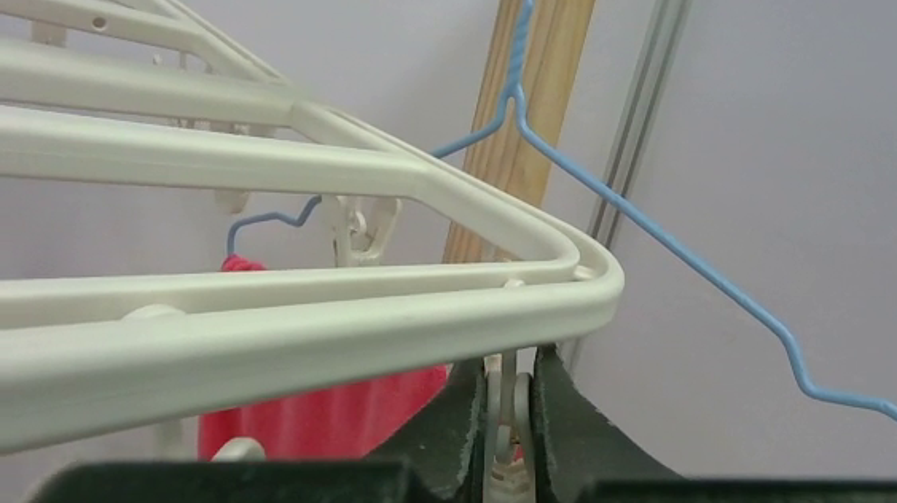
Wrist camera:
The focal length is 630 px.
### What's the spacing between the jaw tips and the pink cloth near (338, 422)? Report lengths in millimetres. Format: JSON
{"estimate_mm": 205}

